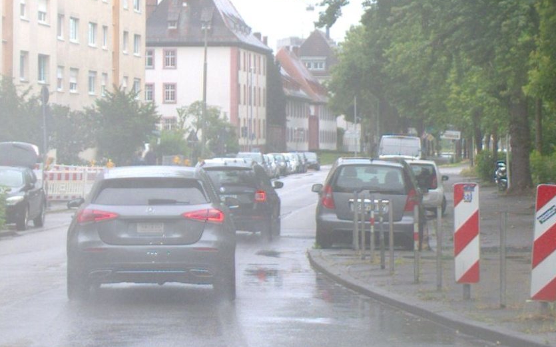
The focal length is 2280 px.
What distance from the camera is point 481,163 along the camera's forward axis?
20.1 m

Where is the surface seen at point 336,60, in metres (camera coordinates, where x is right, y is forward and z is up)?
(0.59, 23.09, 1.14)

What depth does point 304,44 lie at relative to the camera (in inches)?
907

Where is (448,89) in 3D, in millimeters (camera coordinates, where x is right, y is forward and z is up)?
(1486, 20024, 732)

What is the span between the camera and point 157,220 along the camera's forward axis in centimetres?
2311

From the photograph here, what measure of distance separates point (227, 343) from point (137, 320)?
0.93m

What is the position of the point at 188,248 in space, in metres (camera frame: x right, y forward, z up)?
(-0.90, 22.84, -0.75)

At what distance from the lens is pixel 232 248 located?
23067 mm

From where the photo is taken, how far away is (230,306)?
22997mm

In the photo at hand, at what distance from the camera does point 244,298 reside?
23.1m

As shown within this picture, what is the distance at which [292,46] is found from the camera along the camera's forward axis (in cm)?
2303

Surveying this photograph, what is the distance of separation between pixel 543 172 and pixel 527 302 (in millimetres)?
1136

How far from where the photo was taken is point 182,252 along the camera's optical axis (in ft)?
75.2

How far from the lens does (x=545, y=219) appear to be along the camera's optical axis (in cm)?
1996
